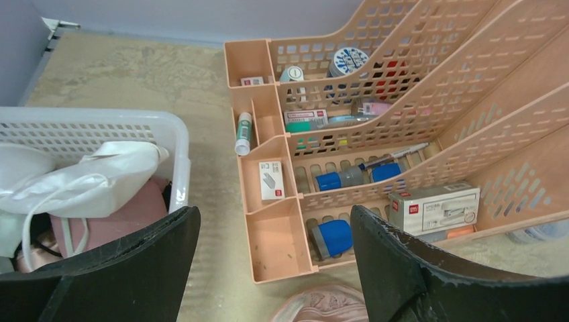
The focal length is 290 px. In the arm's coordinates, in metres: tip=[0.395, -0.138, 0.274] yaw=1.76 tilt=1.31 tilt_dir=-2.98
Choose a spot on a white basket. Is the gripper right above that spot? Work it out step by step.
White basket: pixel (68, 132)
Going straight down, the gripper lands at: (262, 269)
Error right in the picture ≈ -0.240 m
Error up in the picture ≈ 0.143 m
Picture right, in the arm's axes = (cos(yaw), sin(yaw)) = (cos(1.76), sin(1.76)) = (-0.188, 0.982)
Picture up, in the arm's axes = (-sin(yaw), cos(yaw)) = (-0.982, -0.188)
Move = error right × picture right + error up × picture up = -0.240 × (-0.188, 0.982) + 0.143 × (-0.982, -0.188) = (-0.095, -0.263) m
New position = tip + move = (0.395, -0.138) + (-0.095, -0.263) = (0.300, -0.401) m
Length of the move = √((-0.095)² + (-0.263)²) = 0.280 m
Lined up (within 0.02 m)? 0.280 ≥ 0.02, so no
